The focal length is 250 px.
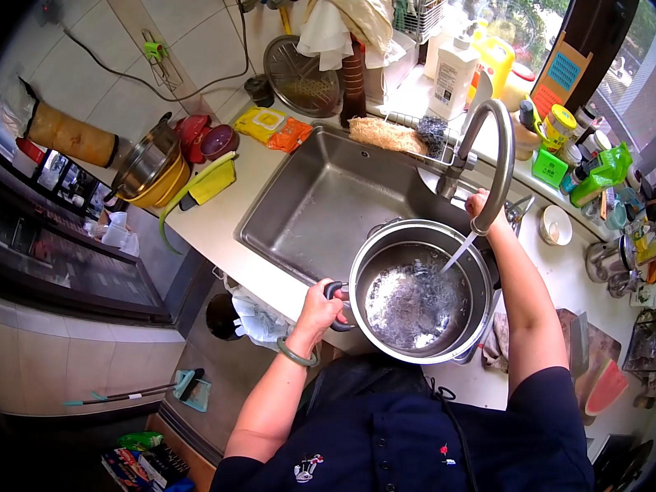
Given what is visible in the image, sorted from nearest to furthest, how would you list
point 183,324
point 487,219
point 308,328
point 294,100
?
1. point 487,219
2. point 308,328
3. point 294,100
4. point 183,324

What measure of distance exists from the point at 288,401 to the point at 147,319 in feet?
4.404

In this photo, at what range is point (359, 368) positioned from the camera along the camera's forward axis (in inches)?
16.22

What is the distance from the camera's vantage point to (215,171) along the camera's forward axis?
0.677m

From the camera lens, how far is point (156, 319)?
4.124 ft

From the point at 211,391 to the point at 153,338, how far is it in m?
0.482

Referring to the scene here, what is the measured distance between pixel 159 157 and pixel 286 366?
629mm

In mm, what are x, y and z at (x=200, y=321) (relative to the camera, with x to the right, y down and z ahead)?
(-798, 474, 1384)

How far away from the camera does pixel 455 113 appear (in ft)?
1.749

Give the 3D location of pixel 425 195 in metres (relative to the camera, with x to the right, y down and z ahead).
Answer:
(0.278, -0.145, 0.677)

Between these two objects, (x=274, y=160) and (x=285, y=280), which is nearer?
(x=285, y=280)

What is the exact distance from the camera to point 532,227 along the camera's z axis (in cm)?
51.9

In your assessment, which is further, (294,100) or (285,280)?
(294,100)

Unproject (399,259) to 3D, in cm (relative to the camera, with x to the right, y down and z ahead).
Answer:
(16.5, 3.1, 56.8)

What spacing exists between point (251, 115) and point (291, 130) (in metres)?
0.164

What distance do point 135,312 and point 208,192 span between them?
1069 mm

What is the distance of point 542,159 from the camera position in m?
0.441

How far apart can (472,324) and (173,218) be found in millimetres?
883

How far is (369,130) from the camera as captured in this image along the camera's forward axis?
457 mm

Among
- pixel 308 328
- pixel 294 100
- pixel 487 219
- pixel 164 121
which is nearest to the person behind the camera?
pixel 487 219

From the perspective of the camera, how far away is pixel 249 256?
0.635 metres

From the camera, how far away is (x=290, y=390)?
1.108ft

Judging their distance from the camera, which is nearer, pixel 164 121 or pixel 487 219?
pixel 487 219
